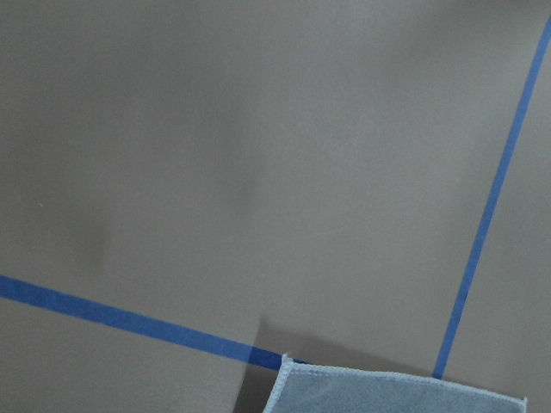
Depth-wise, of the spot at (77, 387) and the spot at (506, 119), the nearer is the spot at (77, 387).
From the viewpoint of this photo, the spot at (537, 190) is 32.7 cm away.
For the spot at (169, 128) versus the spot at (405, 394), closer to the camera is the spot at (169, 128).
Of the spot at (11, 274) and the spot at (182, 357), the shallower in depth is the spot at (11, 274).
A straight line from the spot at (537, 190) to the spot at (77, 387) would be 35.6 cm long.
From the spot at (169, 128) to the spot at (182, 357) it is 12.8 cm.
